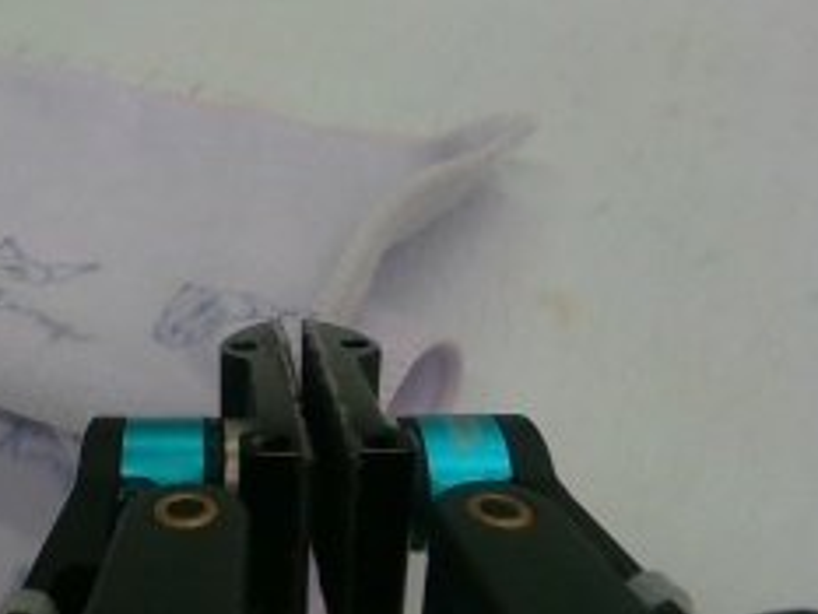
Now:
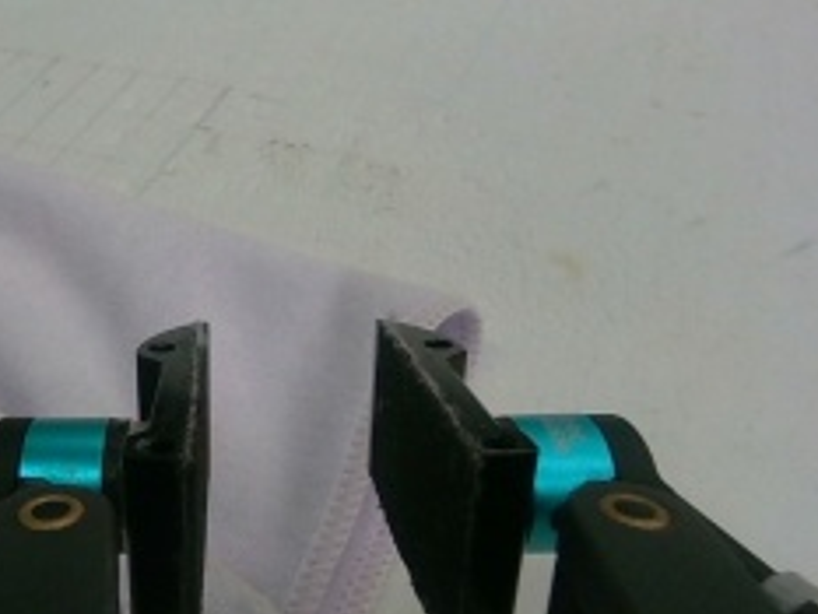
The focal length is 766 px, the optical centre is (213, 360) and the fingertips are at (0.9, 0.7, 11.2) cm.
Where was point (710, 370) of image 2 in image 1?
[714, 438]
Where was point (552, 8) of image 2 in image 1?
out of view
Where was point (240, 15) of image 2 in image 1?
[221, 0]
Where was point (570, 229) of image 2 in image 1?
[564, 262]
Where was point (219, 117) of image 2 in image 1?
[190, 118]
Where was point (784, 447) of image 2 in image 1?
[794, 537]
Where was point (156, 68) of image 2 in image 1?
[127, 59]
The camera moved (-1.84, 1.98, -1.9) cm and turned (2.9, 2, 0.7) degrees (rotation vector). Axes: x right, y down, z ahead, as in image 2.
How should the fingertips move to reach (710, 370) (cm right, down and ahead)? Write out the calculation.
Same point in image 1: (714, 438)
Lens distortion: small
With the camera's turn undone = (714, 438) rotated by (-2.9, -2, -0.7) degrees = (681, 469)
Shift in y = 469 - 370 = 99 px
Pixels from centre = 469 - 360 = 109 px
Depth = (focal length × move down - pixels from centre × move ahead) / shift = (766 × 1.98 - 109 × (-1.9)) / 99 = (1516.68 - (-207.1)) / 99 = 1723.78 / 99 = 17.4 cm
Right of the camera = (x - centre x) × depth / focal length = (710 - 213) × 17.4 / 766 = 11.3 cm
Down from the camera = (y - centre y) × depth / focal length = (370 - 360) × 17.4 / 766 = 0.2 cm
Offset = (right, down, depth) - fingertips = (11.3, 0.2, 17.4) - (0.9, 0.7, 11.2) = (10.4, -0.5, 6.2) cm
Between the fingers? no
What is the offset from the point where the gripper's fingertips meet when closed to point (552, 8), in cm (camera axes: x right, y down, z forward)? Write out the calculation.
Same point in image 1: out of view, so can't triangulate
Estimated depth ≈ 26.7 cm
Right of the camera ≈ 12.0 cm
Down from the camera ≈ -12.4 cm
Offset = (right, down, depth) - fingertips = (12.0, -12.4, 26.7) - (0.9, 0.7, 11.2) = (11.1, -13.1, 15.5) cm
Between the fingers? no
